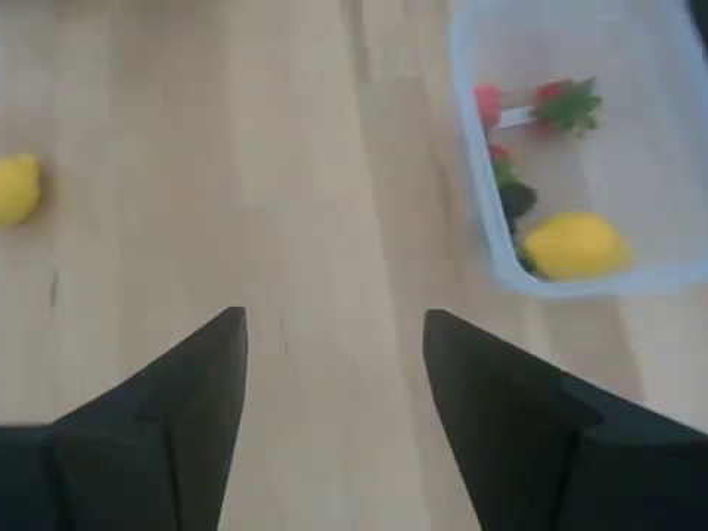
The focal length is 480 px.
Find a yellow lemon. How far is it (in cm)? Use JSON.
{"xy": [5, 183], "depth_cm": 33.4}
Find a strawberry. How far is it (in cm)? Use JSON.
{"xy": [565, 102], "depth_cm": 30.7}
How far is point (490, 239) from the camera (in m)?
0.30
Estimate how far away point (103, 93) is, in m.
0.38
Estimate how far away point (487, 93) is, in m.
0.32
